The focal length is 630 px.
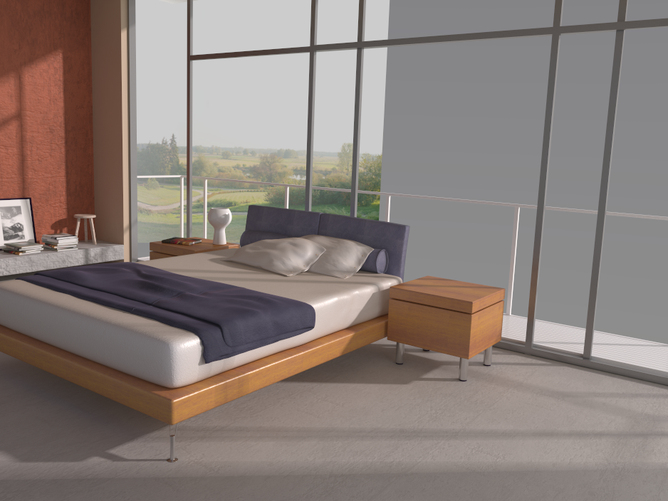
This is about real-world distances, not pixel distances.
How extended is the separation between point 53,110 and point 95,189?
1.04 meters

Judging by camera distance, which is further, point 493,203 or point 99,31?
point 99,31

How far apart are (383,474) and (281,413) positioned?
0.84 m

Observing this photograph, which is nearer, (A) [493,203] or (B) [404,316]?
(B) [404,316]

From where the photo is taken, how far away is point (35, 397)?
3.72m

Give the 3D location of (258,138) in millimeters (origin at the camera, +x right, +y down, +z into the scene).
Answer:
(-2903, -4337, 24433)

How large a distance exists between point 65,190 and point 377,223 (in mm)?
4320

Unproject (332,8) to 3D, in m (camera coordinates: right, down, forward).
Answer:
(-0.04, -9.32, 24.29)

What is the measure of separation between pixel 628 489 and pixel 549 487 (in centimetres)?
37

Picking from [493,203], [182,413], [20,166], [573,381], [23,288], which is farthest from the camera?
[20,166]

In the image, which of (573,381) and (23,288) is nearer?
(23,288)

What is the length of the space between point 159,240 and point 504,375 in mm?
21323

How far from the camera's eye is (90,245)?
7384mm

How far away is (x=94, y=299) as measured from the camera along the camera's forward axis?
146 inches

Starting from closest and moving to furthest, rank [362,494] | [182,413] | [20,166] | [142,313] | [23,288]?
[362,494]
[182,413]
[142,313]
[23,288]
[20,166]

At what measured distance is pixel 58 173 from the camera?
291 inches

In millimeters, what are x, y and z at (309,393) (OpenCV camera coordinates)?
(-152, 888, 3918)

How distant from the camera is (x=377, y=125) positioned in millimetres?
25476

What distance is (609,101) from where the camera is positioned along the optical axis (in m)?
4.32

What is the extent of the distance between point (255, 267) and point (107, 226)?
11.7ft

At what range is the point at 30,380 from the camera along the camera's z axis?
3.98 m

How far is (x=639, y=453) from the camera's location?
327 centimetres

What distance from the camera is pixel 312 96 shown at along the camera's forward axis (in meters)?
5.78
